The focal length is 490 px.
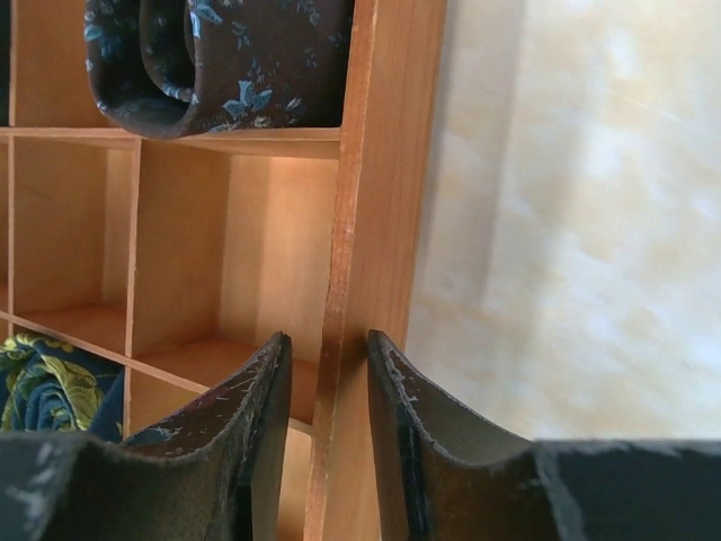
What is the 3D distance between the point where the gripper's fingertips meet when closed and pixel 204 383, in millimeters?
53

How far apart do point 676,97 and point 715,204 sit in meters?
0.031

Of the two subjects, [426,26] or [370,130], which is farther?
[426,26]

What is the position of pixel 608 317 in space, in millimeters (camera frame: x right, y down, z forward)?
(73, 14, 146)

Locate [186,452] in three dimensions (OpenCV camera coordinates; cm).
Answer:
(-2.3, 2.4, 6.3)

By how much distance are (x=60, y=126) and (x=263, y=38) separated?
0.136 metres

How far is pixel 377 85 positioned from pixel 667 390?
0.385 ft

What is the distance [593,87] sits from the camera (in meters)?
0.143

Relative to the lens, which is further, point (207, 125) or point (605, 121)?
point (605, 121)

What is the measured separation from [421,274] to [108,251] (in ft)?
0.512

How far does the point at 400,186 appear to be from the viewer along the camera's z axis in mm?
151

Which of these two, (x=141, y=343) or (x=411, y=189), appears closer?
(x=411, y=189)

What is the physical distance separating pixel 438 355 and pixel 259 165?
10.3 cm

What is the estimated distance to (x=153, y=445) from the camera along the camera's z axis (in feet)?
0.219

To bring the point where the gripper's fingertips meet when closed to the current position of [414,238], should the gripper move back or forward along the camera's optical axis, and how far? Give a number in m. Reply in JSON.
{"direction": "forward", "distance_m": 0.019}

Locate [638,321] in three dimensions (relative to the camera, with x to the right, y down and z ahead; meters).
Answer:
(0.080, 0.015, 0.142)

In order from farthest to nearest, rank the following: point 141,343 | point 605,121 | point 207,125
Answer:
point 141,343
point 605,121
point 207,125

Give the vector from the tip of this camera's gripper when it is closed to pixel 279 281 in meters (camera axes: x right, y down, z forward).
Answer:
(-0.023, -0.017, 0.047)

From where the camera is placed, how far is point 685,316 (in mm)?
137

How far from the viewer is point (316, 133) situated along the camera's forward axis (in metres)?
0.131

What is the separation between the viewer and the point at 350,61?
124 mm

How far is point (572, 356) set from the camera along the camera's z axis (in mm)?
151

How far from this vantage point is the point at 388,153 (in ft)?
0.458

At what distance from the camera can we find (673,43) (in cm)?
13.4

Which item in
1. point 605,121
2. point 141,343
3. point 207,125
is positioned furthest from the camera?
point 141,343

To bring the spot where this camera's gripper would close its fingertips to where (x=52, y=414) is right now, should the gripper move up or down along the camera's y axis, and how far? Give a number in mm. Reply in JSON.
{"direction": "down", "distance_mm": 35}

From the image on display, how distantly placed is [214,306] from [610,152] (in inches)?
6.17
